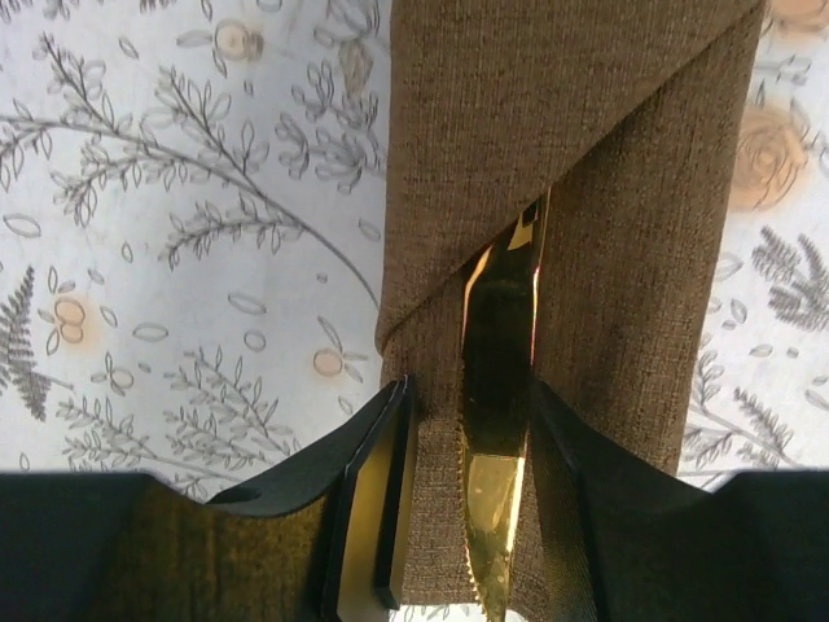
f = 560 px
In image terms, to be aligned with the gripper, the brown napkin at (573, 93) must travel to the left.
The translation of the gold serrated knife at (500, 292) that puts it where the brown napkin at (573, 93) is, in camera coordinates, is 1.6 centimetres right, 4.6 centimetres up and 1.2 centimetres back.
